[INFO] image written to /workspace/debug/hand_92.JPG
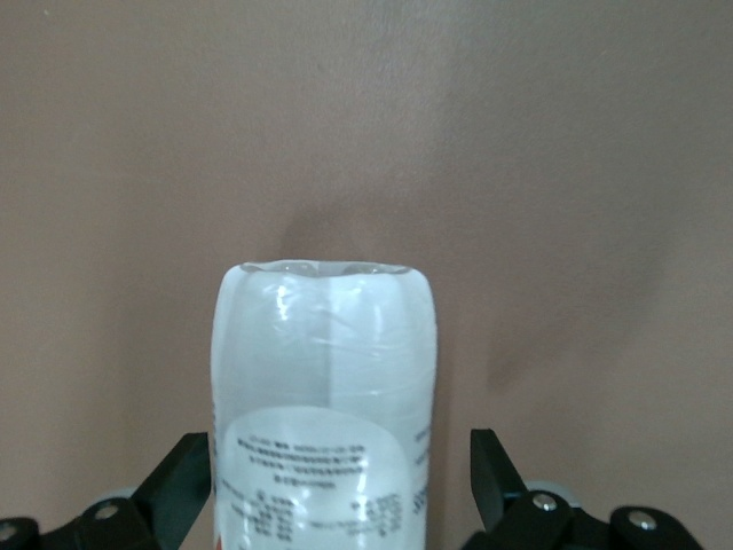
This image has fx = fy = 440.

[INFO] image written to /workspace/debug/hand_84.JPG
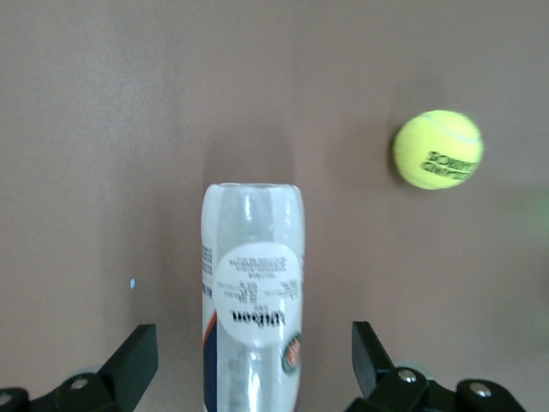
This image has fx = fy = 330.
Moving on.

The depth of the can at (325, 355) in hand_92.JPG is 5.0 inches.
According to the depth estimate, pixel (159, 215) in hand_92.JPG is 7.8 inches from the camera.
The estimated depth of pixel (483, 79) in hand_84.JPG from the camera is 13.3 inches.
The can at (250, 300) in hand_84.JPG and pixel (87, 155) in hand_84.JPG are 6.2 inches apart.
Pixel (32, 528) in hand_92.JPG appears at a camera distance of 3.9 inches.
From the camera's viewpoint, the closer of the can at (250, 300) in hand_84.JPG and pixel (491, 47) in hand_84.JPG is the can at (250, 300) in hand_84.JPG.
